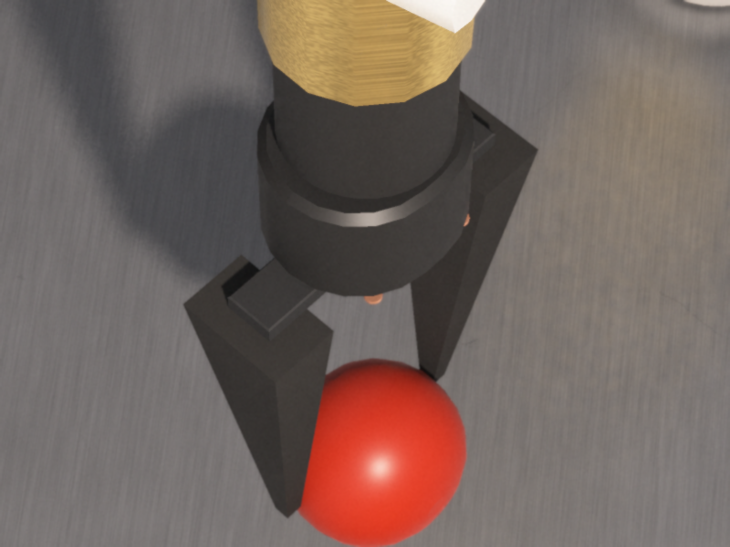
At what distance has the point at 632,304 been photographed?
43.50 inches

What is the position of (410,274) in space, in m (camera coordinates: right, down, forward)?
(0.012, 0.000, 0.638)

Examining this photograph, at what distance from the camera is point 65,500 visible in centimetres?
107.3

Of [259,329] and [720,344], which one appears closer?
[259,329]

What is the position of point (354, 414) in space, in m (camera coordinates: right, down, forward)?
(-0.003, 0.043, 0.739)

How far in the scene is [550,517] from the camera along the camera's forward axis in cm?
107.4

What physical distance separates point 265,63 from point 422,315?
0.412m

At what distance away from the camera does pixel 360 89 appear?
0.566 metres

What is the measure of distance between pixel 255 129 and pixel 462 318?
0.401 m

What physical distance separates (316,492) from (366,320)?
0.361 metres

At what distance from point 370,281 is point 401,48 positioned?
95 mm

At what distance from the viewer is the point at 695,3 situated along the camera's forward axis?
114.7 cm

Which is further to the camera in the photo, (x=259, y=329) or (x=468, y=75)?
(x=468, y=75)

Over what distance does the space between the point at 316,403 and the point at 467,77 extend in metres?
0.479

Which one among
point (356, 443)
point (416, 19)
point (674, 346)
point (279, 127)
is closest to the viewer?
point (416, 19)

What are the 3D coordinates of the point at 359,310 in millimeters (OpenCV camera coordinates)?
(-2, 17, 1102)

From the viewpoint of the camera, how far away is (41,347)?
3.592 ft

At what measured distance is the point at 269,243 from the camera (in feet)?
2.110

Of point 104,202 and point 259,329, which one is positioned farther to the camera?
point 104,202

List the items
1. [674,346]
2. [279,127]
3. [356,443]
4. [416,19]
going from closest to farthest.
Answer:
1. [416,19]
2. [279,127]
3. [356,443]
4. [674,346]

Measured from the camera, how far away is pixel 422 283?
73.2cm

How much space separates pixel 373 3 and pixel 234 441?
0.563 metres

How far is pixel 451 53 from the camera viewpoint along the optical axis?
1.866 ft
